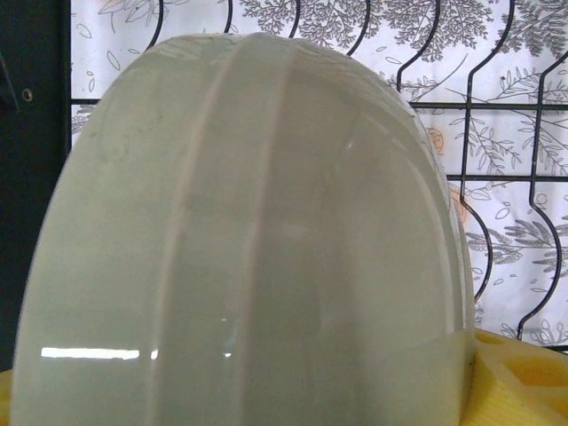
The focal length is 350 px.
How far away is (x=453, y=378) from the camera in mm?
65

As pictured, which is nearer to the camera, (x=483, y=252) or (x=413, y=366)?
(x=413, y=366)

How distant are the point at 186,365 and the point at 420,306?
0.043 meters

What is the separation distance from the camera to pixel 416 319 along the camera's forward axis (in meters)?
0.065

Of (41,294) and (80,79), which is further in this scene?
(80,79)

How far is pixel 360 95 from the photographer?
0.073 metres

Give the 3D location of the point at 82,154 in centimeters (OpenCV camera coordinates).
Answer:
(-3.8, -1.1, 6.4)

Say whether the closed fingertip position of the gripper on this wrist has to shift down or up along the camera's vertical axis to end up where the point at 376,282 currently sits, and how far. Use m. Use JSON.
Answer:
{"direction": "up", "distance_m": 0.023}

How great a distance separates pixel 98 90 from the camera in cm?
20.7

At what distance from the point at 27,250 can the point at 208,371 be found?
16.4cm

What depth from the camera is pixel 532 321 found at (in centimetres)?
20.5

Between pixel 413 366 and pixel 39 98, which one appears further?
pixel 39 98

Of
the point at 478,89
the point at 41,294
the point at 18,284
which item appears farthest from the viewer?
the point at 478,89

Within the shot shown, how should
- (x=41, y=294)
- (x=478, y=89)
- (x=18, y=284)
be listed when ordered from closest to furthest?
(x=41, y=294)
(x=18, y=284)
(x=478, y=89)

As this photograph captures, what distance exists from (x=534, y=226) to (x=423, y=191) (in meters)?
0.173

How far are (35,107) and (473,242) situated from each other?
0.245 meters

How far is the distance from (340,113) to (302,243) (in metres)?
0.028

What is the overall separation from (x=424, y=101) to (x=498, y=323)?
13.9cm

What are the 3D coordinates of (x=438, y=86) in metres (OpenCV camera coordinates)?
(0.088, -0.073, 0.198)

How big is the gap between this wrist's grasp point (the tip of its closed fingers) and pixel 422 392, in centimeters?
4.0

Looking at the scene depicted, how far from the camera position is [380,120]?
0.073 m

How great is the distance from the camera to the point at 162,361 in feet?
0.169

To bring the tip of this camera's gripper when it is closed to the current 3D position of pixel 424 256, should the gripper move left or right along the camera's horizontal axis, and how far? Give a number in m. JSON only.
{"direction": "right", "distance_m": 0.026}

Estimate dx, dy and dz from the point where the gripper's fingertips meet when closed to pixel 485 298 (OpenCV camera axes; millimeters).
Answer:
(117, 16, 112)

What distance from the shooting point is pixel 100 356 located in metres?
0.052

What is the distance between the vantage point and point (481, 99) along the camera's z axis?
197 mm

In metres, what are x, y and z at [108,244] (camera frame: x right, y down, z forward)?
(-0.029, 0.005, 0.056)
